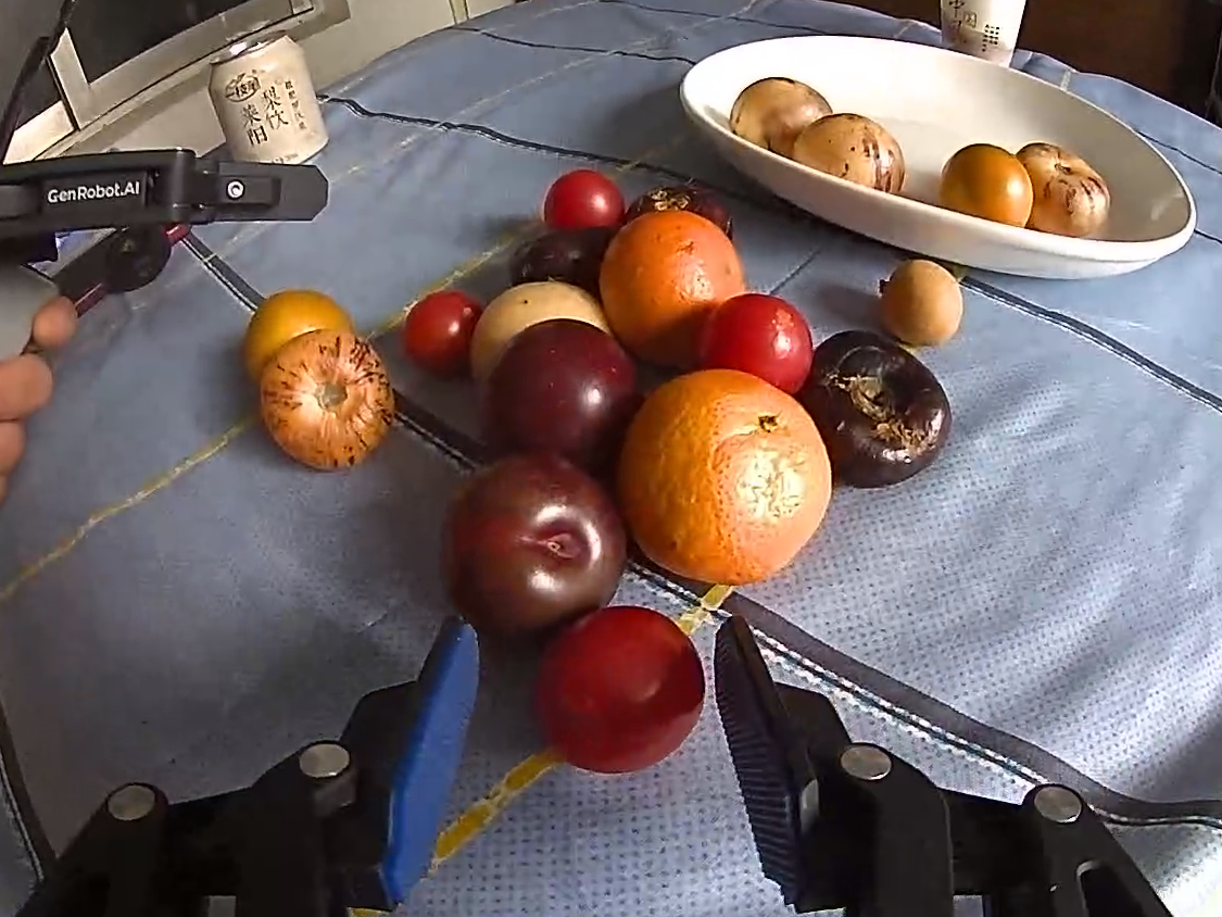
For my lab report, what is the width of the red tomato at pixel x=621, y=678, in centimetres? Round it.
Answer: Approximately 3 centimetres.
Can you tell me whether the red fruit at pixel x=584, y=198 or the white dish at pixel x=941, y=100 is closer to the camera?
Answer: The red fruit is closer.
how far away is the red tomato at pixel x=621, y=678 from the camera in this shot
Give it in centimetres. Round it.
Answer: 11 centimetres from the camera.
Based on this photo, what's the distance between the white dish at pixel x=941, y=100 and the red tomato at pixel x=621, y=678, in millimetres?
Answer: They're about 387 millimetres apart.
